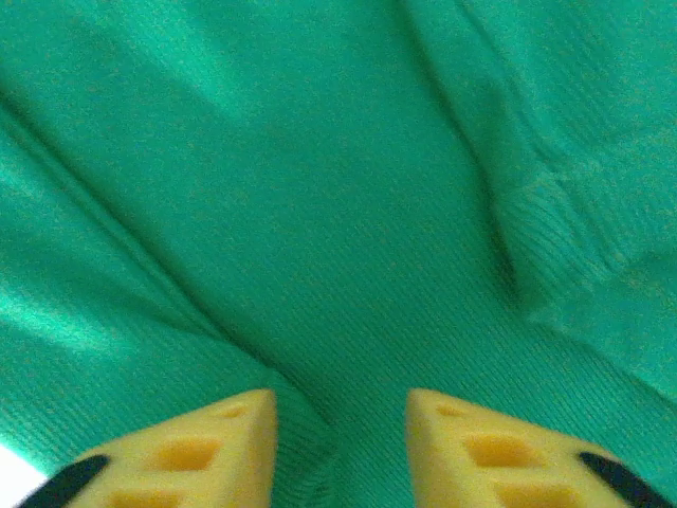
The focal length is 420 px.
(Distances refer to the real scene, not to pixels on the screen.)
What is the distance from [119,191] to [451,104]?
0.07 m

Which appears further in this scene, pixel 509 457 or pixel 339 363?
pixel 339 363

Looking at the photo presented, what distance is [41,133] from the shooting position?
8.7cm

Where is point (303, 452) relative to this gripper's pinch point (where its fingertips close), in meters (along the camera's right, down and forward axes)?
(-0.009, 0.014, 0.011)

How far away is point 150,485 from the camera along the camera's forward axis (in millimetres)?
58

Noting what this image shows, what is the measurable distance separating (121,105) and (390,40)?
58 mm

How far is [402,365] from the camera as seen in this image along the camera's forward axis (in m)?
0.11

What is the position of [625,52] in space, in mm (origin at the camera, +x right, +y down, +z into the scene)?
(60, -42, 84)

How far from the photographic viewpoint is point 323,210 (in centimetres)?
9.4

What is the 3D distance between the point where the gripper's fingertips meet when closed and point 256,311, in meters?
0.03

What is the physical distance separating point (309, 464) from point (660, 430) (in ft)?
0.31

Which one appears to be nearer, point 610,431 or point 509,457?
point 509,457

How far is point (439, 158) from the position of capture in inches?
3.66

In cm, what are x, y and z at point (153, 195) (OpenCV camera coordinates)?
(-3.9, -1.3, 9.1)

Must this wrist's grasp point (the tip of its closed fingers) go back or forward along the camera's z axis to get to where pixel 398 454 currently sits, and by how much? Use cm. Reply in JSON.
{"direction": "forward", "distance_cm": 1.9}

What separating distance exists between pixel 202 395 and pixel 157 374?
0.01 m

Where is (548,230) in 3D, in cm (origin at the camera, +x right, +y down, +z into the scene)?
(4.5, -0.5, 8.7)

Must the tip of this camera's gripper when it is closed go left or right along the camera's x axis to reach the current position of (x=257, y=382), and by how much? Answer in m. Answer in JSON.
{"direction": "left", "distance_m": 0.020}

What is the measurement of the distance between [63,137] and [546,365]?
126mm

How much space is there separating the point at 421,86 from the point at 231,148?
0.04m

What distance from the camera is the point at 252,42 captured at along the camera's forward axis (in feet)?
0.28

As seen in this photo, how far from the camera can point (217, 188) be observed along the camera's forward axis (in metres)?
0.09

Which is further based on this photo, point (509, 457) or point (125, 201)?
point (125, 201)

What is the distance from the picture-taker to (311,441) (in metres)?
0.10

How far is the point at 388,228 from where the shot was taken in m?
0.10
